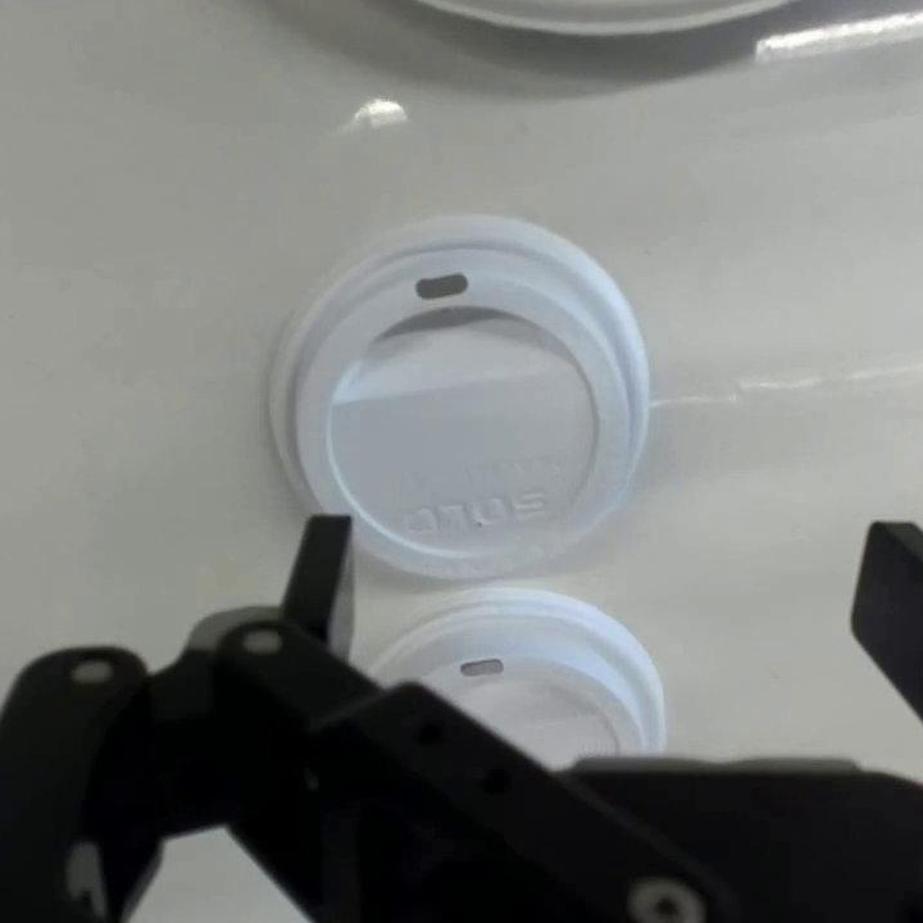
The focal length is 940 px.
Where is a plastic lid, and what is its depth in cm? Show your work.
Pixel: (458, 401)
Edge pixels: (333, 278), (602, 516)
Size in pixels = √((602 − 333)² + (516 − 278)²) = 359 px
True size ≈ 8.6 cm
Distance from the camera = focal length × true size / size in pixels = 940 × 8.6 / 359 = 22.5 cm
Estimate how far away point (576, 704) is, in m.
0.245
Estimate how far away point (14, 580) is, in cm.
25.0
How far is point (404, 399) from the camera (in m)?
0.221
